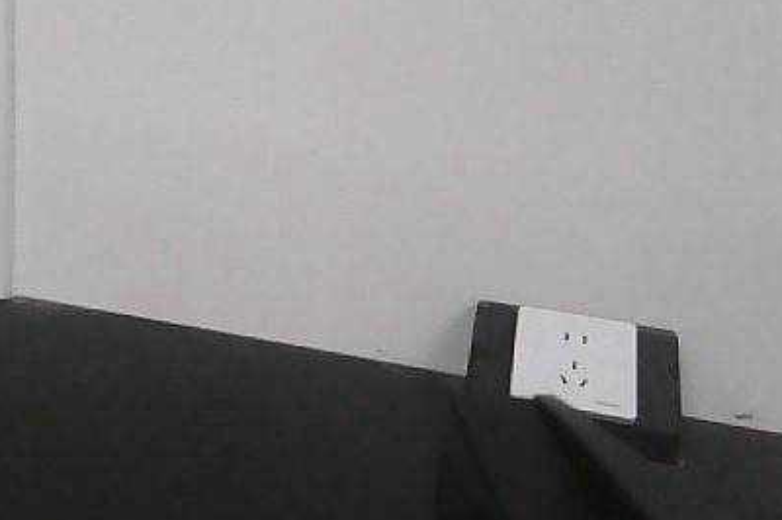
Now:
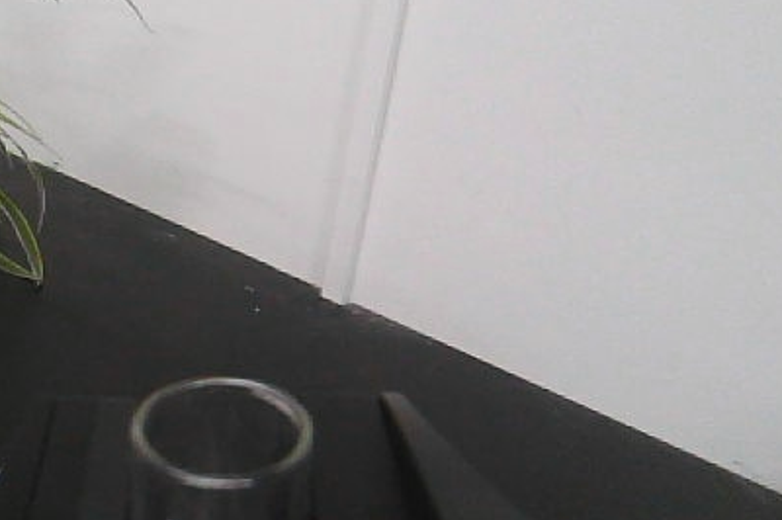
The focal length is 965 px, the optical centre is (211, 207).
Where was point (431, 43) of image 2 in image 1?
[41, 15]
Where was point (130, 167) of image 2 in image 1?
out of view
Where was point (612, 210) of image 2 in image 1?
[231, 141]
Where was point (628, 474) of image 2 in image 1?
[288, 378]
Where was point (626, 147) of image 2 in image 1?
[231, 80]
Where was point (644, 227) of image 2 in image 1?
[260, 151]
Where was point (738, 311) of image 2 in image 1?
[349, 210]
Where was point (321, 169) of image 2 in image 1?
out of view
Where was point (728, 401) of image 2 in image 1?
[359, 296]
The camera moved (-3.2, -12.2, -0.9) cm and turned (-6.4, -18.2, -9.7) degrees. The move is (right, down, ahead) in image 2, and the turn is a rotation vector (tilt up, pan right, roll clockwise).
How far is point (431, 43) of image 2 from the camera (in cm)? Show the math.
Match in image 1: (41, 15)
Lens distortion: small
Without the rotation = (41, 15) rotated by (6.4, 18.2, 9.7) degrees = (394, -101)
Disparity in y = -101 - 43 = -144 px
Pixels from centre = -101 - 207 = -308 px
Depth = (focal length × move down - pixels from centre × move ahead) / disparity = (965 × (-12.2) - (-308) × (-0.9)) / (-144) = (-11773 - 277.2) / (-144) = -12050.2 / (-144) = 83.7 cm
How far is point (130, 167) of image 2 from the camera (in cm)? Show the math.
Match in image 1: out of view, so can't triangulate
Depth by eye ≈ 109.1 cm
